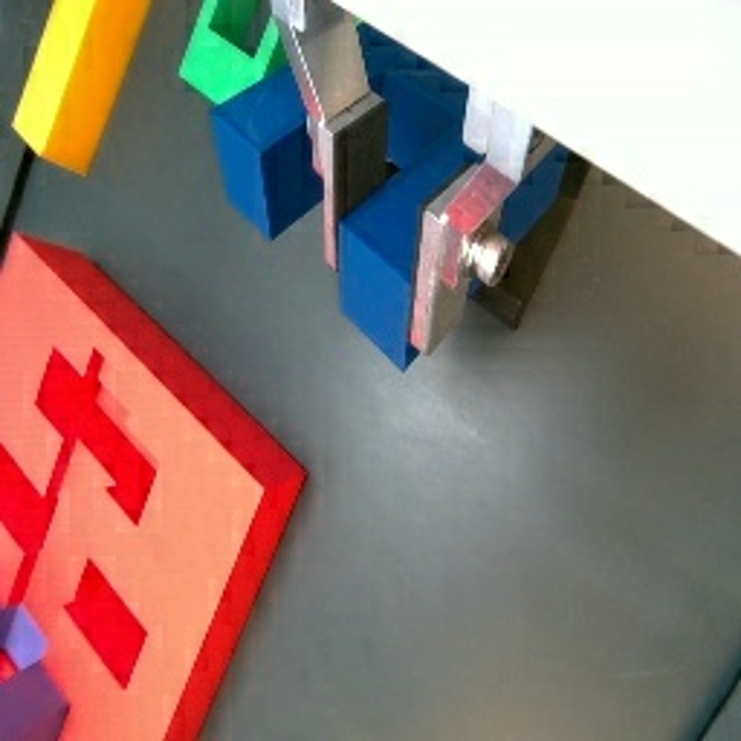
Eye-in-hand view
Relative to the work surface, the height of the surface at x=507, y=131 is 15.1 cm.
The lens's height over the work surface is 26.0 cm.
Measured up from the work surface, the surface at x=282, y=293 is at 0.0 cm.
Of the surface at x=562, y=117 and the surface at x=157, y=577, the surface at x=562, y=117 is higher.
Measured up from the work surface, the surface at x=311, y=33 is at 14.9 cm.
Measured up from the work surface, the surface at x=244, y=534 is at 5.4 cm.
